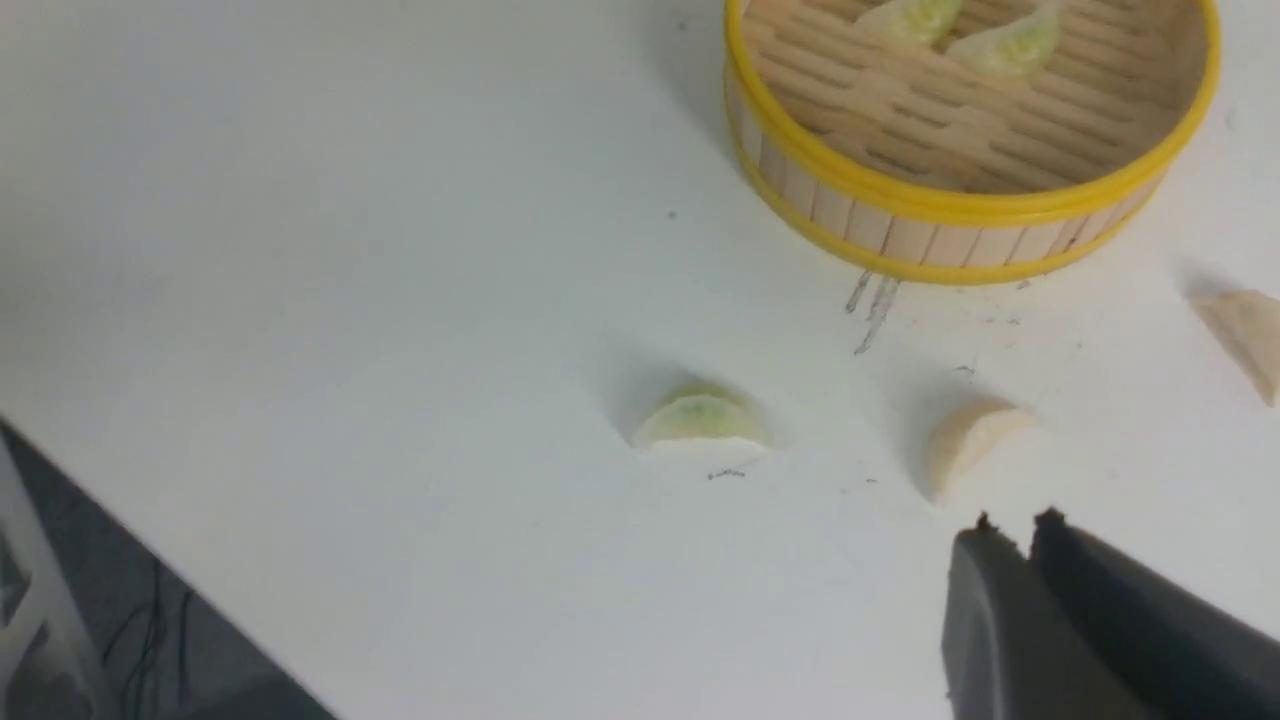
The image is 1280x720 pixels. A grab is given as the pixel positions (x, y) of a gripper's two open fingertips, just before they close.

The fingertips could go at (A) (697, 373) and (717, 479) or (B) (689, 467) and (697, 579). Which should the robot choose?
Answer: A

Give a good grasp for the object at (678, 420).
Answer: [[695, 390], [697, 461]]

